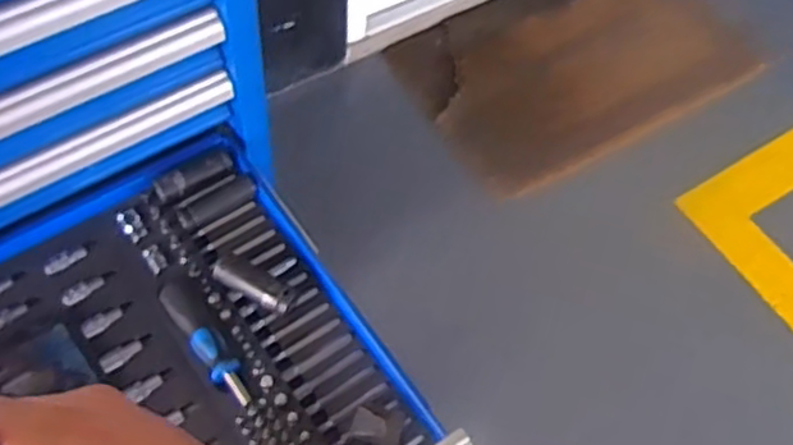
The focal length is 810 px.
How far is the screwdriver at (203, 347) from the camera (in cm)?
74.5
